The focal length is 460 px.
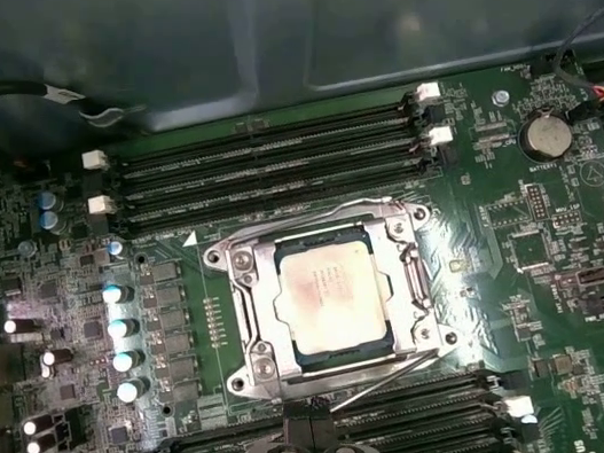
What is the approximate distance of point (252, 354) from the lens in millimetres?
189

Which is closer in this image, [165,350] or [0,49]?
[0,49]

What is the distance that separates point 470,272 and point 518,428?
0.065m

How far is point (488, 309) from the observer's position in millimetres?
202

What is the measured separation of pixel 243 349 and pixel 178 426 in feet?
0.140

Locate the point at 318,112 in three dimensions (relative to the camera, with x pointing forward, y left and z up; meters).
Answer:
(0.215, -0.007, 0.053)

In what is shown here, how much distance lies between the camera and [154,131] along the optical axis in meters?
0.211

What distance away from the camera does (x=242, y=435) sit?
0.184 metres

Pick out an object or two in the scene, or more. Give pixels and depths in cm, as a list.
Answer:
- green motherboard (557, 228): 21.1 cm
- cpu (328, 301): 19.1 cm

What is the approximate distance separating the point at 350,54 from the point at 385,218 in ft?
0.230

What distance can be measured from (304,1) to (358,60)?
0.050 metres

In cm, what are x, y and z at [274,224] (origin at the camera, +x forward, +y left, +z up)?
(20.3, 1.2, 0.1)

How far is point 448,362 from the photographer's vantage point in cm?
19.6

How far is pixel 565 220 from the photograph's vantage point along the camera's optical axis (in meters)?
0.211

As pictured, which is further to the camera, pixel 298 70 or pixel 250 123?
pixel 250 123

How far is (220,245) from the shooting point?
7.88 inches

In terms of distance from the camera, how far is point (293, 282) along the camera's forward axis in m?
0.193

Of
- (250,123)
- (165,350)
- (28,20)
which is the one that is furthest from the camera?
(250,123)
